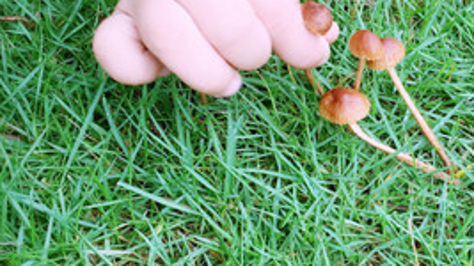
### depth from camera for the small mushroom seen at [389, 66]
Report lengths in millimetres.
296

